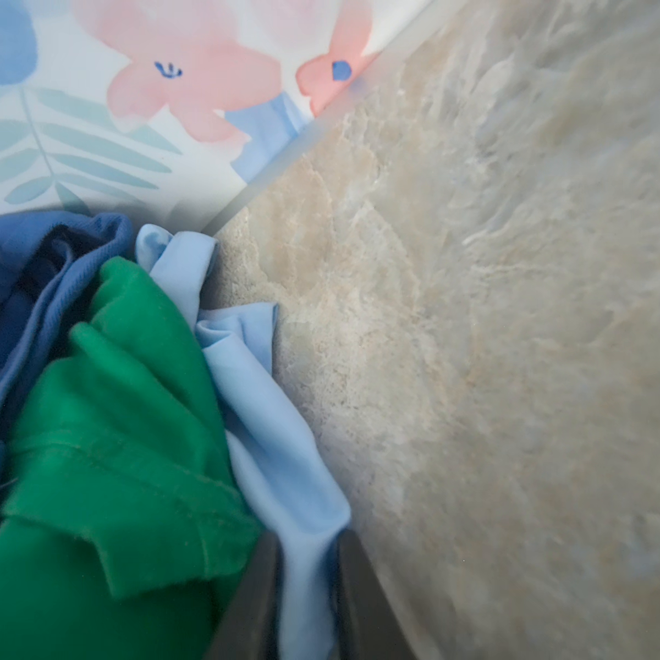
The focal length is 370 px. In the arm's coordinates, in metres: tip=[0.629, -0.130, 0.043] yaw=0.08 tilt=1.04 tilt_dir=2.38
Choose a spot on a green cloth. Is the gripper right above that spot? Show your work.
Green cloth: pixel (111, 567)
Where the gripper would land: (305, 550)
Gap right in the image ~ -0.020 m
Gap up in the image ~ 0.001 m
Image right, in the arm's axes = (cos(yaw), sin(yaw)) = (cos(0.08), sin(0.08)) = (0.997, 0.080)
Image up, in the arm's axes = (-sin(yaw), cos(yaw)) = (-0.080, 0.997)
Move = gap right * image right + gap up * image up = -0.020 * (0.997, 0.080) + 0.001 * (-0.080, 0.997) = (-0.020, -0.001) m
Target = tip + move = (0.629, -0.130) + (-0.020, -0.001) = (0.609, -0.131) m
Length of the move = sqrt((-0.020)**2 + (-0.001)**2) = 0.02002 m
Lined up (within 0.02 m)? 0.02002 >= 0.02, so no
